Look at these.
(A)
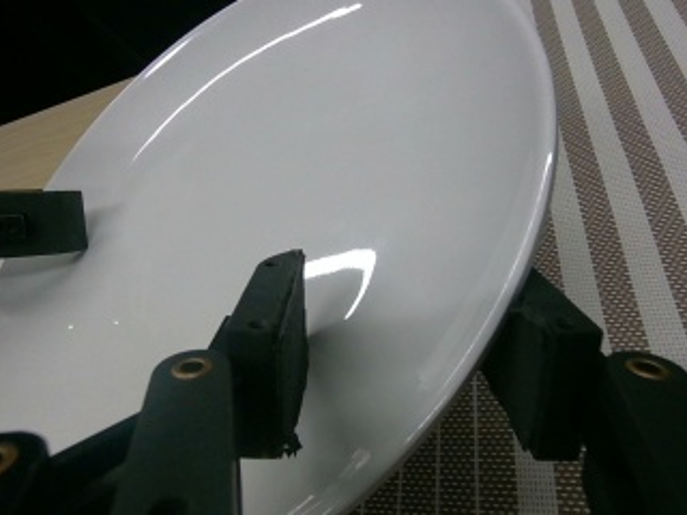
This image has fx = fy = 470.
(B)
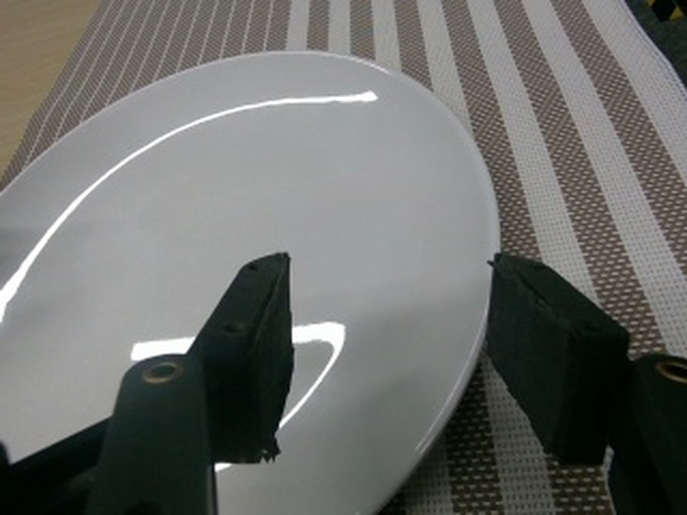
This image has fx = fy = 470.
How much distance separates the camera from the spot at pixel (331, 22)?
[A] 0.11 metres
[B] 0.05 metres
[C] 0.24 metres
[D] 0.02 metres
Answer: C
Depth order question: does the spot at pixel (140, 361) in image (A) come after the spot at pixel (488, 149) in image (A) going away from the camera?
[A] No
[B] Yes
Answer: B
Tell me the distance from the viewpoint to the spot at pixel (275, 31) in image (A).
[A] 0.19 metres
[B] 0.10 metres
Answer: A
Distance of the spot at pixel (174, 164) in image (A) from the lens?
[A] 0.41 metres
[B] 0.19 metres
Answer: B
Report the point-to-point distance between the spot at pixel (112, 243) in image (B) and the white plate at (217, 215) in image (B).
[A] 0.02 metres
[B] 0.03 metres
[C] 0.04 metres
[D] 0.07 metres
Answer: C
